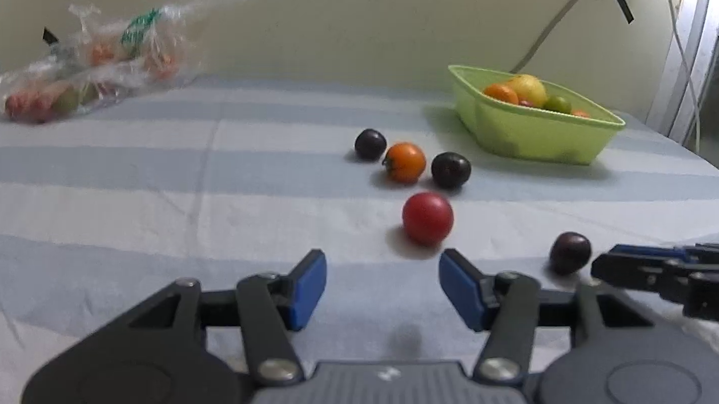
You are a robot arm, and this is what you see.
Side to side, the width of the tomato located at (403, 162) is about 29 mm.
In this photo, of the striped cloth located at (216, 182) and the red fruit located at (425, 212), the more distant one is the striped cloth.
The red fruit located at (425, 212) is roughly 29 mm across.
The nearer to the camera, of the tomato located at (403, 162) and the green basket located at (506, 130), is the tomato.
